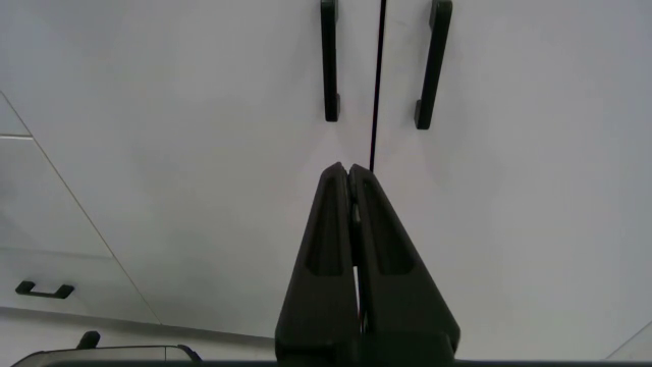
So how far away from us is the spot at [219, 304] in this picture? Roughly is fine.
~59 centimetres
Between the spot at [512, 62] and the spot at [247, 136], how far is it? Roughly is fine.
~26 centimetres
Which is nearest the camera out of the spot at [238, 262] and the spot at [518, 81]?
The spot at [518, 81]
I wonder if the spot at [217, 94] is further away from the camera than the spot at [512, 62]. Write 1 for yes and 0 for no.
1
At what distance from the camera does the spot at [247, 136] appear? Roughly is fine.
~35 centimetres
